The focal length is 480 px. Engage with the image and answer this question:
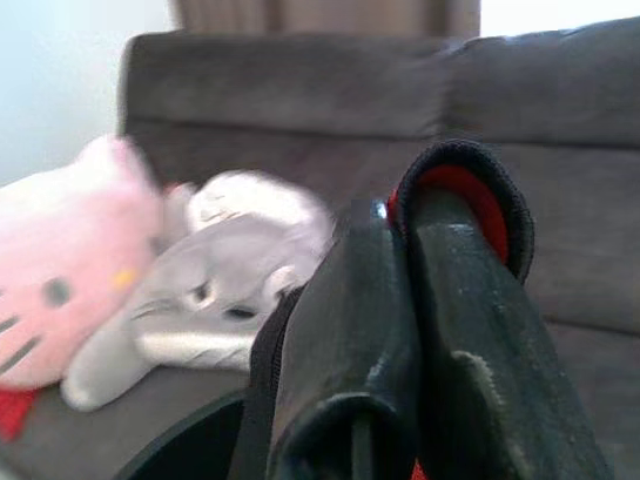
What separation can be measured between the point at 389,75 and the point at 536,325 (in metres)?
0.88

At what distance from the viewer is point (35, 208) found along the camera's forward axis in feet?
2.39

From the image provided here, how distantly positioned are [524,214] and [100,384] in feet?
2.42

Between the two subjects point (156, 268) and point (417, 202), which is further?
point (156, 268)

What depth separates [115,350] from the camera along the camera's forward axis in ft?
2.31

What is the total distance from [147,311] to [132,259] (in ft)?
0.42

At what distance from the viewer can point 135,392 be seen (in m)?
0.71

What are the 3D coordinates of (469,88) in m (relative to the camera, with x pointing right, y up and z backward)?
(0.266, 0.271, -0.835)

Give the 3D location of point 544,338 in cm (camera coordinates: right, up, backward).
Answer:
(3.0, -1.3, -6.2)

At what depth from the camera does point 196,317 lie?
2.220 ft

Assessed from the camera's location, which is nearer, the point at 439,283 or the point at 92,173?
the point at 439,283

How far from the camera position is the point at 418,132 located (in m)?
0.87

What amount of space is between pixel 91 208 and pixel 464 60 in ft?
2.29

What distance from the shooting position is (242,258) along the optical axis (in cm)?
66.1

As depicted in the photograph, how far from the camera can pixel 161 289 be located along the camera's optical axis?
68.9 centimetres

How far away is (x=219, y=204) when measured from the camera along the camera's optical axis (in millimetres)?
808

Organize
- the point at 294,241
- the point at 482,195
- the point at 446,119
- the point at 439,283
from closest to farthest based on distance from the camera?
the point at 439,283 < the point at 482,195 < the point at 294,241 < the point at 446,119

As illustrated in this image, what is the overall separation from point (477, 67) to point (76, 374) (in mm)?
819

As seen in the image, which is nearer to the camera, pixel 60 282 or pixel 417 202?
pixel 417 202

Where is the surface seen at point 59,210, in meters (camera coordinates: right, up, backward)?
(-0.404, 0.046, -0.744)

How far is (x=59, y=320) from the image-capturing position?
697mm

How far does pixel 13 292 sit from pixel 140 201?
25.5 centimetres

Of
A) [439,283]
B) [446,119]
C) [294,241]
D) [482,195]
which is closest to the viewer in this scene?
[439,283]
